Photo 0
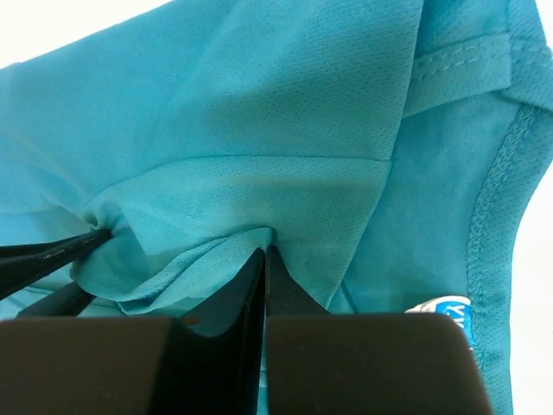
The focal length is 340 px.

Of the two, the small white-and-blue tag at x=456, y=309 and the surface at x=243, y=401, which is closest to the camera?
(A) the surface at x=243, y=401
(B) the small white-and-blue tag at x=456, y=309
A
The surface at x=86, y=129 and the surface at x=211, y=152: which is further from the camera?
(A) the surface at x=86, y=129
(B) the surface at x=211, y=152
A
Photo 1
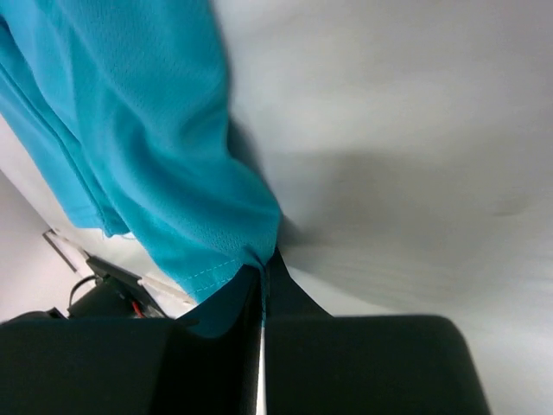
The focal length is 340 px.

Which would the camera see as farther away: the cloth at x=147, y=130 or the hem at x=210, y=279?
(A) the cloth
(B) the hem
B
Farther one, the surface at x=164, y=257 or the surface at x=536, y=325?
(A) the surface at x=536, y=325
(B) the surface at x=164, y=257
B
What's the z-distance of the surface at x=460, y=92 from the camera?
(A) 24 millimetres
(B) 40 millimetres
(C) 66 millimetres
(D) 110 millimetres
C
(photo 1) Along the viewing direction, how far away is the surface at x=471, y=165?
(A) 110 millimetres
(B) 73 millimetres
B
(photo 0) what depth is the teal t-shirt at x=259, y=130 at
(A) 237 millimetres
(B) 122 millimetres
B
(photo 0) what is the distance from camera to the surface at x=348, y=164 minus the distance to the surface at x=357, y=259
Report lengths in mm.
-21 millimetres
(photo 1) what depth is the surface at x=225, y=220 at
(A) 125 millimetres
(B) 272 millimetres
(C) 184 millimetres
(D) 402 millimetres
A
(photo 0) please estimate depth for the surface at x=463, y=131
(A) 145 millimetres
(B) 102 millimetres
B
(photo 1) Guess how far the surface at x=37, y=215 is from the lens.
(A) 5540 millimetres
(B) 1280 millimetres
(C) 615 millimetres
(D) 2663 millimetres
C
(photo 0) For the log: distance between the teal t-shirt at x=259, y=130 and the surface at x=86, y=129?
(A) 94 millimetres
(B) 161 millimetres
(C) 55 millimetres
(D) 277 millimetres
A
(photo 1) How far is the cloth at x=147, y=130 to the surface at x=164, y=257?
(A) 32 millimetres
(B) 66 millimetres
B
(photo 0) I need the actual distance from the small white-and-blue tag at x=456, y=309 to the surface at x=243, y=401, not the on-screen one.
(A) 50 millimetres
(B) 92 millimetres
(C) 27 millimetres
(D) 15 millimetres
B
